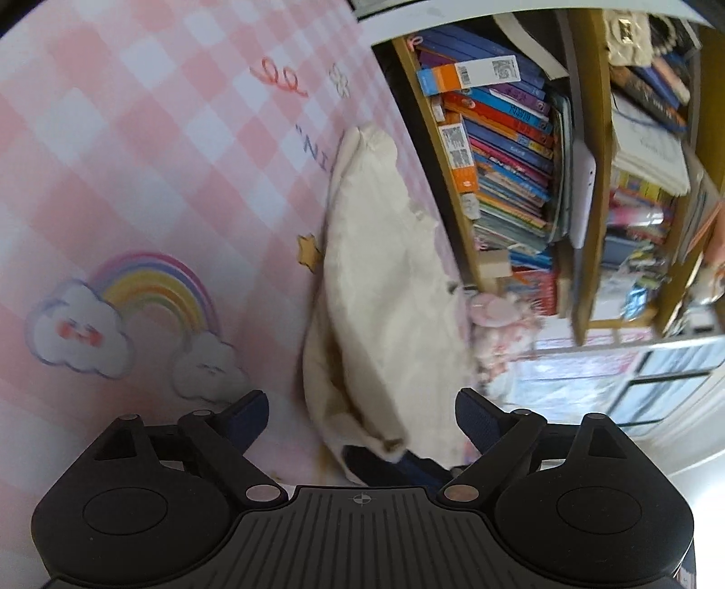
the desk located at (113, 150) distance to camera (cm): 9.0
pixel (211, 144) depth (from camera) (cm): 13.6
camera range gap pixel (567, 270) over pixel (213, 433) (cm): 68.0
